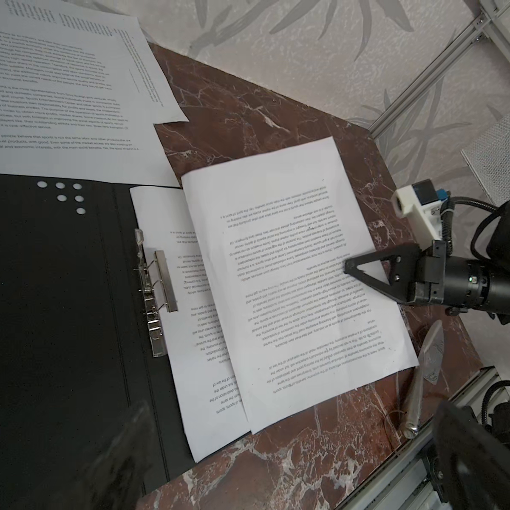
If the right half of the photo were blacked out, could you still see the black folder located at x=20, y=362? yes
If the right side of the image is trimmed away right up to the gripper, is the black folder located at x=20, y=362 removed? no
